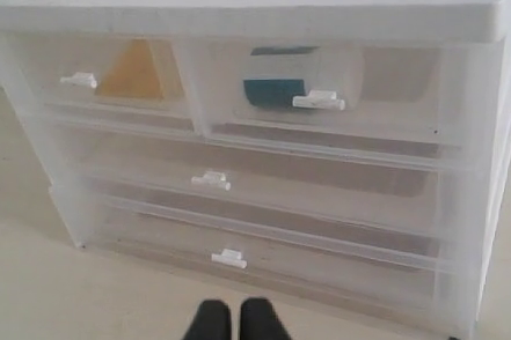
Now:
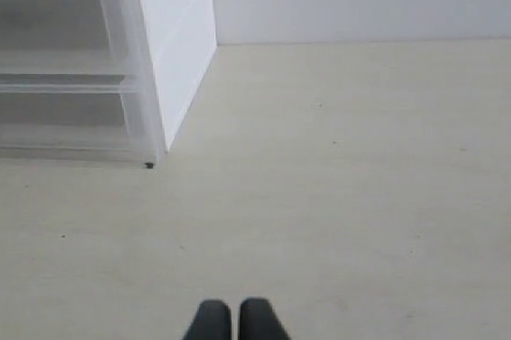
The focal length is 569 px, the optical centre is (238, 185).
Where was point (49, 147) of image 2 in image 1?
[328, 291]
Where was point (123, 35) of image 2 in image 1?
[457, 205]
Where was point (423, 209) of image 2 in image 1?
out of view
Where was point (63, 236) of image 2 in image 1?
out of view
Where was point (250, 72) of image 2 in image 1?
out of view
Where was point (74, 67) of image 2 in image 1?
[380, 225]
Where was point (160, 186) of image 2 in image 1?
out of view
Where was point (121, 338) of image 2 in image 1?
out of view
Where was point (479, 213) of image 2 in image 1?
out of view
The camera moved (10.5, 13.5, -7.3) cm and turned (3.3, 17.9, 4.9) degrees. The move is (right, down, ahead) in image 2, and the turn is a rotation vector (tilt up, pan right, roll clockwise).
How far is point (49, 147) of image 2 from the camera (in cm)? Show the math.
In image 1: (328, 291)
Lens distortion: small
With the camera's turn undone = (328, 291) rotated by (-3.3, -17.9, -4.9) degrees = (159, 325)
Shift in y = 325 − 147 = 178 px
Pixels from centre = 325 − 185 = 140 px
Depth = (focal length × move down − pixels from centre × move ahead) / shift = (569 × 13.5 − 140 × (-7.3)) / 178 = (7681.5 − (-1022)) / 178 = 8703.5 / 178 = 48.9 cm
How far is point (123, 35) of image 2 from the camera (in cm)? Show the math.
In image 1: (457, 205)
Lens distortion: small
With the camera's turn undone = (457, 205) rotated by (-3.3, -17.9, -4.9) degrees = (272, 225)
Shift in y = 225 − 35 = 190 px
Pixels from centre = 225 − 185 = 40 px
Depth = (focal length × move down − pixels from centre × move ahead) / shift = (569 × 13.5 − 40 × (-7.3)) / 190 = (7681.5 − (-292)) / 190 = 7973.5 / 190 = 42.0 cm
